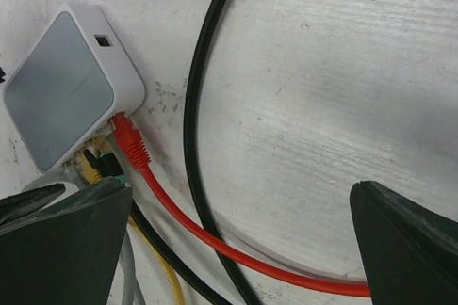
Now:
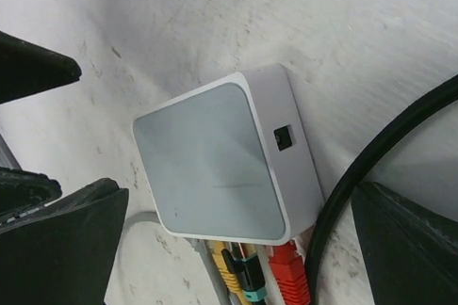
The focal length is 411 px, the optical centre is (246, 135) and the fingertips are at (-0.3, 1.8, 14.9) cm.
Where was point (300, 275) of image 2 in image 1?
[138, 139]
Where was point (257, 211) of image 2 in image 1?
[94, 93]
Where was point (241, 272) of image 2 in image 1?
[102, 166]
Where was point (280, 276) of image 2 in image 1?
[125, 145]
